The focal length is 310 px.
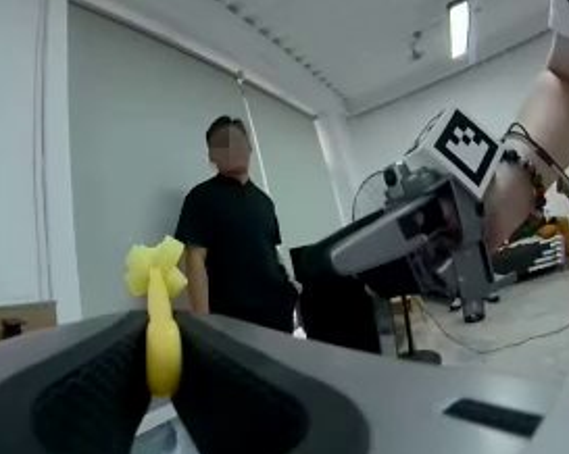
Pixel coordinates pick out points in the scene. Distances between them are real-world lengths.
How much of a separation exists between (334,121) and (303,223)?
1.940 meters

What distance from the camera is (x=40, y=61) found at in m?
0.828

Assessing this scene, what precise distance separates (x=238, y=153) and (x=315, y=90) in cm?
289.3

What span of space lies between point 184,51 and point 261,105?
1077mm

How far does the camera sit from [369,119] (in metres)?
4.882

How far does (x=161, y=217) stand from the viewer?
1.557 m

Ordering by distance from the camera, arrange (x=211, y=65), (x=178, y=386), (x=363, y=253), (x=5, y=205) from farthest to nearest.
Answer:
(x=211, y=65), (x=5, y=205), (x=363, y=253), (x=178, y=386)

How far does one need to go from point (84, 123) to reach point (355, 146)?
4295mm

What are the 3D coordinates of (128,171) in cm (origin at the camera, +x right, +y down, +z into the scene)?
(-75.1, -26.0, 139.9)

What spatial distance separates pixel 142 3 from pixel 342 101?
12.496 feet

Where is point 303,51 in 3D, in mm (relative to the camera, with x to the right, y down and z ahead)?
(313, -1871, 3234)

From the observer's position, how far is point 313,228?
336.7cm

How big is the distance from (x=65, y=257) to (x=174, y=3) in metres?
1.810

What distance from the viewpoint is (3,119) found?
0.692 meters

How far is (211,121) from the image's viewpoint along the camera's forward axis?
2.150 meters

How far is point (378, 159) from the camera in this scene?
15.683 feet

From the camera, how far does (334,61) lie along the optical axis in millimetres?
3647

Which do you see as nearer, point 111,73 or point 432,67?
point 111,73

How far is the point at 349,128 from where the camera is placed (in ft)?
16.160

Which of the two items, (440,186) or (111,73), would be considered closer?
(440,186)

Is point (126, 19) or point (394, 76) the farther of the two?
point (394, 76)

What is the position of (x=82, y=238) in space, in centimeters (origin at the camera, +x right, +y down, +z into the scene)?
(-80.7, 7.8, 112.1)

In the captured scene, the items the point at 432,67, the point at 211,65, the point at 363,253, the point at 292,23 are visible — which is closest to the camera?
the point at 363,253
